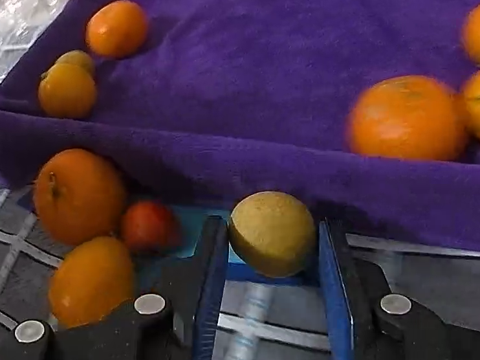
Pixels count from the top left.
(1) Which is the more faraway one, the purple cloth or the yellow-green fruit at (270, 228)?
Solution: The purple cloth
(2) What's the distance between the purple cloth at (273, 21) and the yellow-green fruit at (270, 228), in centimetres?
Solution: Around 15.4 centimetres
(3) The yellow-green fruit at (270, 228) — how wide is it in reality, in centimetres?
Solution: Around 2.5 centimetres
